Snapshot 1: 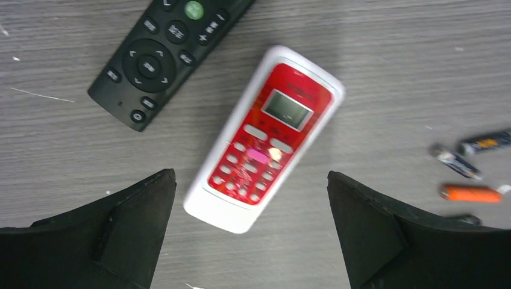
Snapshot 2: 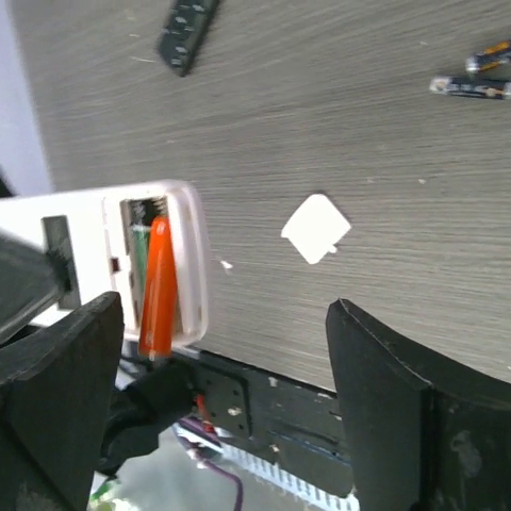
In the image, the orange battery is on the left.
